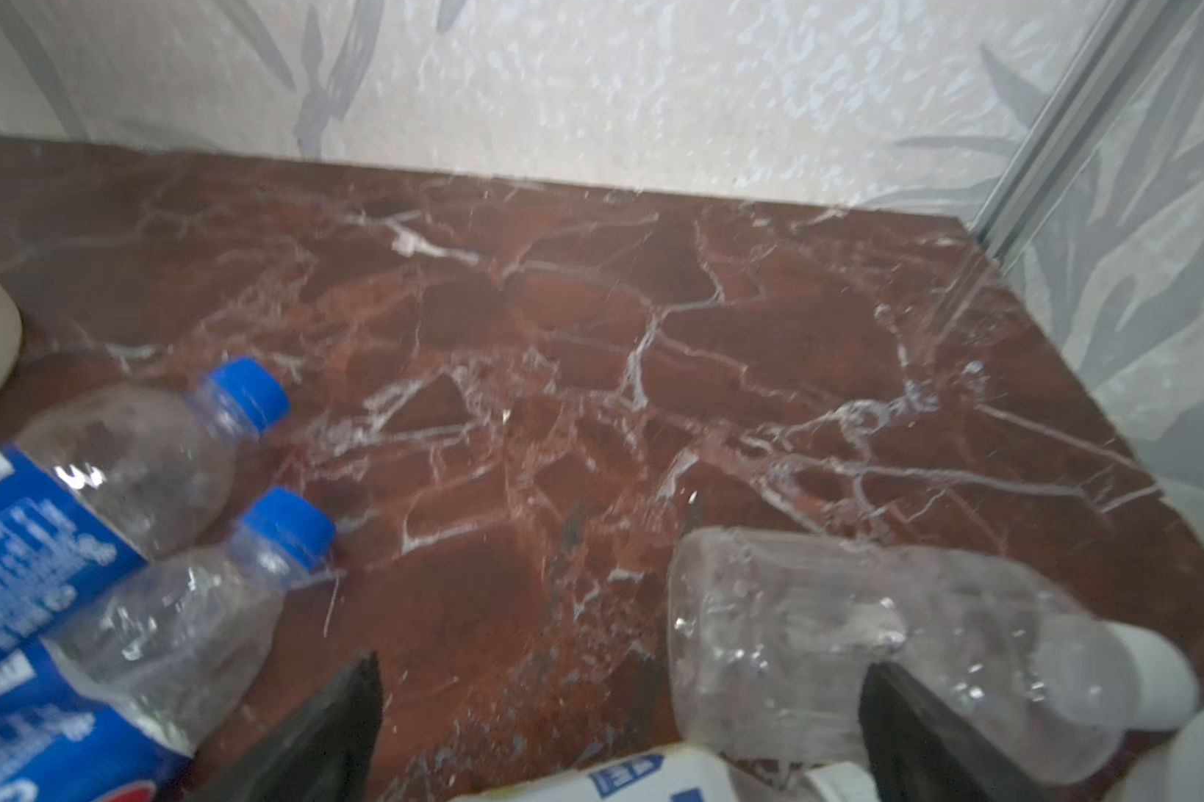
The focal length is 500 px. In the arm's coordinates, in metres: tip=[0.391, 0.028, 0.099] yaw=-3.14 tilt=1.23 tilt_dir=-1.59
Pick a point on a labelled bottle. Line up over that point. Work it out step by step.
Labelled bottle: pixel (81, 725)
Where the gripper would land: (590, 780)
Gap right in the picture ≈ -0.132 m
Gap up in the picture ≈ 0.003 m
Picture right, in the arm's axes = (cos(yaw), sin(yaw)) = (cos(-3.14), sin(-3.14)) = (-1.000, -0.002)
Picture up, in the arm's axes = (-sin(yaw), cos(yaw)) = (0.002, -1.000)
Move = gap right · picture right + gap up · picture up = -0.132 · (-1.000, -0.002) + 0.003 · (0.002, -1.000) = (0.132, -0.003) m
Target = tip + move = (0.391, 0.028) + (0.132, -0.003) = (0.523, 0.025) m
Length of the move = √(0.132² + (-0.003)²) = 0.132 m
Lined up before moving (within 0.02 m)? 0.132 ≥ 0.02, so no
